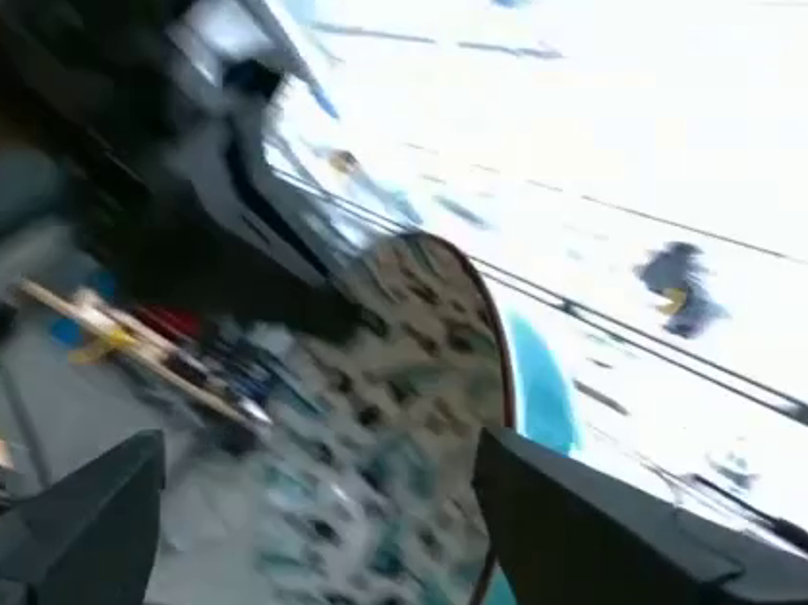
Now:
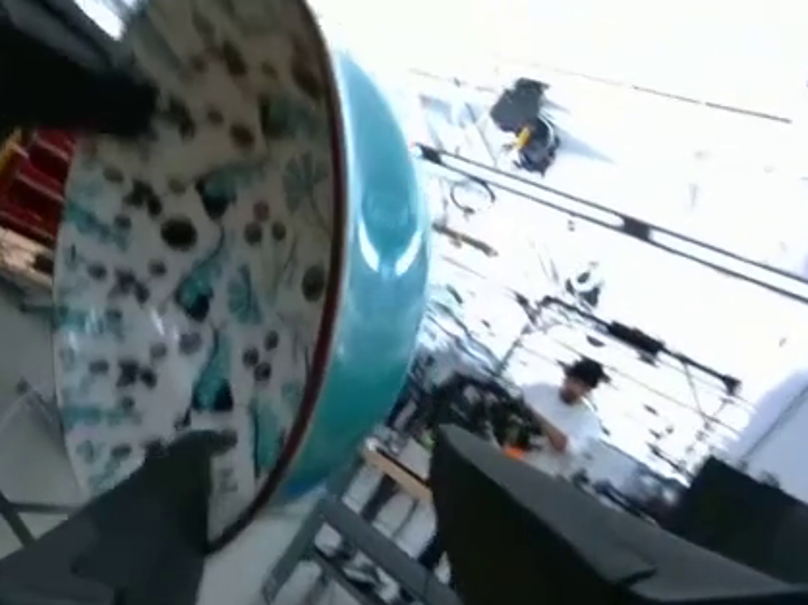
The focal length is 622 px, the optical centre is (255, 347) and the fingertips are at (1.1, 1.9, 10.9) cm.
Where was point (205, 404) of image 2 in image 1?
[382, 569]
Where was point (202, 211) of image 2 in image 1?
[391, 401]
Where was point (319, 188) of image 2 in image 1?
[493, 396]
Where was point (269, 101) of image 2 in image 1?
[455, 327]
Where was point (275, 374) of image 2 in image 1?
[446, 553]
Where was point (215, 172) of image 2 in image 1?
[405, 372]
